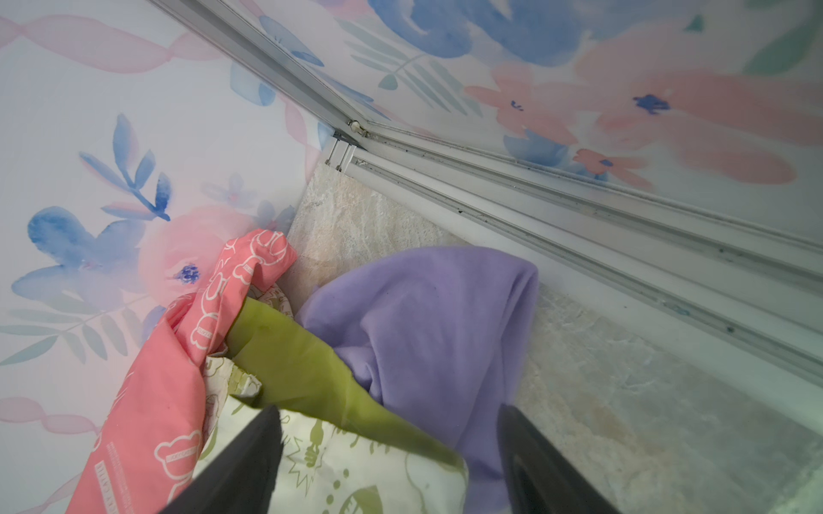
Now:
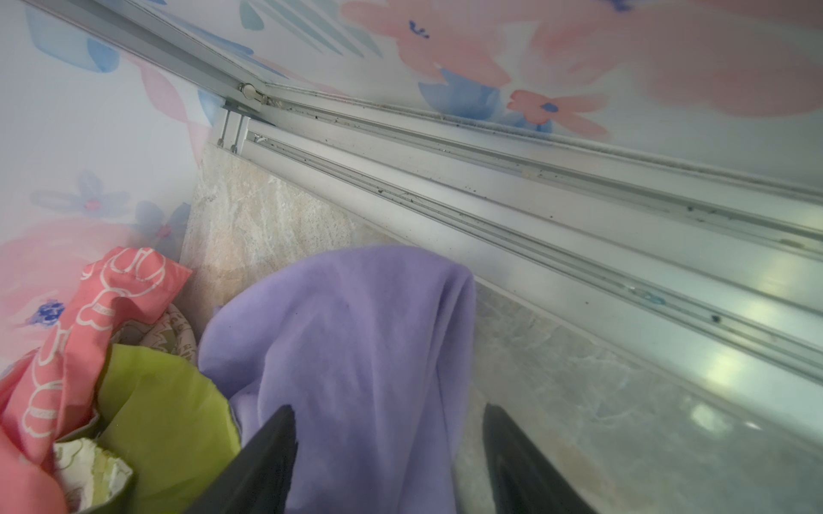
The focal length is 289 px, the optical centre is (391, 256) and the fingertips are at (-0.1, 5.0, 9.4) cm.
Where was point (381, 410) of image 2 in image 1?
[462, 354]
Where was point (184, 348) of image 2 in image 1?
[286, 313]
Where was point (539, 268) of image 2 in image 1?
[589, 279]
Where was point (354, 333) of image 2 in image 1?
[439, 306]
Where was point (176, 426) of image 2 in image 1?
[287, 363]
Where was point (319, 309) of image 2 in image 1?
[411, 289]
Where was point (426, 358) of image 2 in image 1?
[499, 322]
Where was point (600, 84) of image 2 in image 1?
[644, 151]
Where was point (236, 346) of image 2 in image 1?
[333, 314]
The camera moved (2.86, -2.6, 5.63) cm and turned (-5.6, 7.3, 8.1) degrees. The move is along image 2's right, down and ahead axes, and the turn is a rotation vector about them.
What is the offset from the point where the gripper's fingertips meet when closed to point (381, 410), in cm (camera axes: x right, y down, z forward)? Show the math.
Match in image 1: (462, 354)
Lens distortion: small
With the camera's turn undone = (462, 354) rotated by (5.6, -7.3, -8.1) degrees = (433, 314)
Disparity in y = 314 - 410 = -96 px
Pixels from centre = 314 - 256 = 58 px
Depth = (focal length * move down - pixels from centre * move ahead) / disparity = (289 * (-2.6) - 58 * 5.63) / (-96) = (-751.4 - 326.54) / (-96) = -1077.94 / (-96) = 11.2 cm
Right of the camera ~ -0.4 cm
Down from the camera ~ 5.6 cm
From the fingertips = (right, down, depth) - fingertips = (-0.4, 5.6, 11.2) - (-0.1, 5.0, 9.4) = (-0.3, 0.6, 1.8) cm
Would the fingertips close on that exact spot? maybe
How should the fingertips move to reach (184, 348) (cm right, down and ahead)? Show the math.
Match in image 1: (286, 313)
Lens distortion: small
With the camera's turn undone = (286, 313) rotated by (5.6, -7.3, -8.1) degrees = (252, 304)
Disparity in x = 252 - 184 = 68 px
Pixels from centre = 252 - 391 = -139 px
Depth = (focal length * move right - pixels from centre * move ahead) / disparity = (289 * 2.86 - (-139) * 5.63) / 68 = (826.54 - (-782.57)) / 68 = 1609.11 / 68 = 23.7 cm
Right of the camera ~ -16.9 cm
Down from the camera ~ 7.1 cm
From the fingertips = (right, down, depth) - fingertips = (-16.9, 7.1, 23.7) - (-0.1, 5.0, 9.4) = (-16.8, 2.1, 14.3) cm
Would the fingertips close on that exact spot? no
